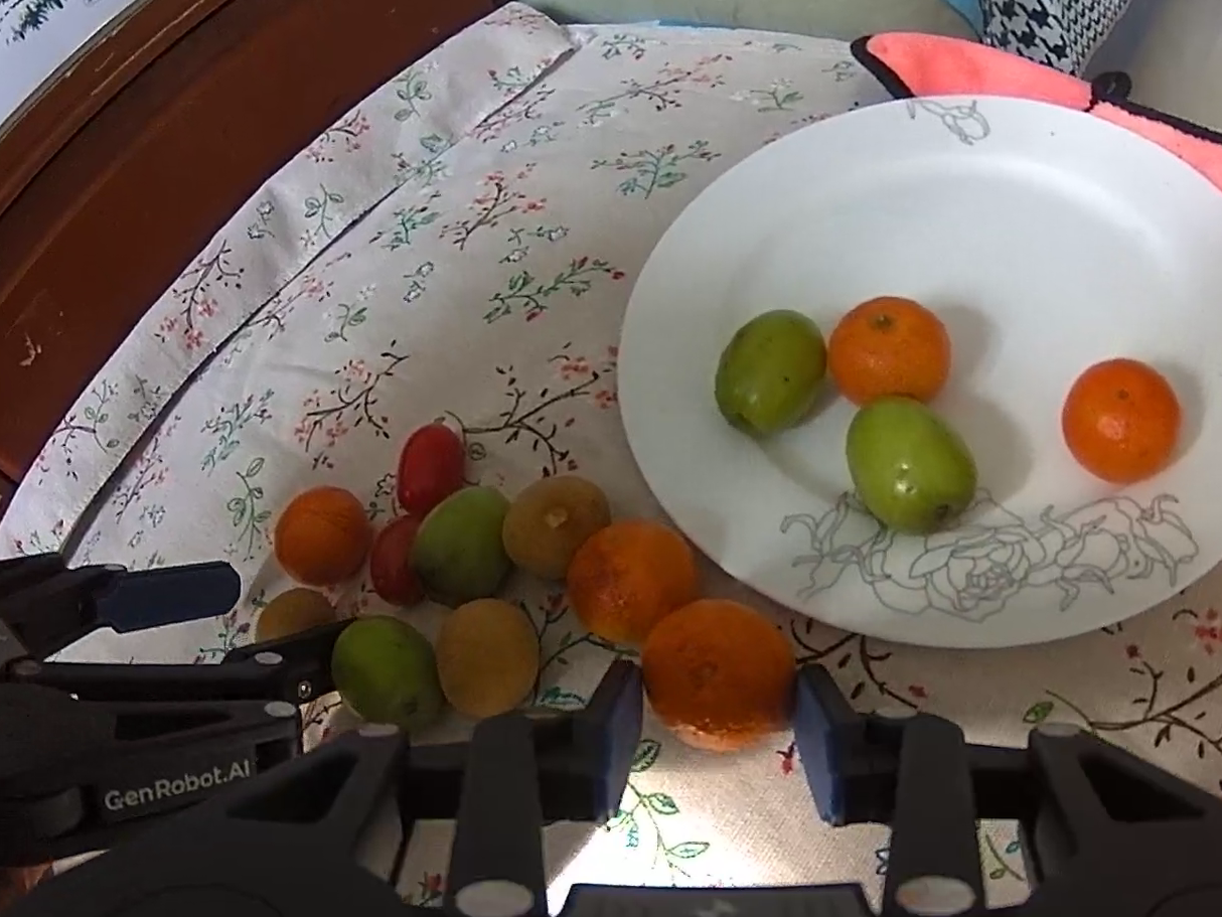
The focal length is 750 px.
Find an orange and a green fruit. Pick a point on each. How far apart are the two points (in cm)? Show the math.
Orange: at (888, 346), depth: about 17.9 cm
Green fruit: at (911, 465), depth: about 16.3 cm
Difference across the image: about 3.0 cm
Depth difference = 17.9 - 16.3 = 1.6 cm
Straight-line distance = sqrt(difference across the image^2 + depth difference^2) = sqrt(3.0^2 + 1.6^2) = 3.4 cm
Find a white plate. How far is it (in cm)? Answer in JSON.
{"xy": [1056, 238], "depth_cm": 20.9}
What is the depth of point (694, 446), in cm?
20.2
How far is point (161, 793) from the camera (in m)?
0.104
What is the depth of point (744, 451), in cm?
19.9
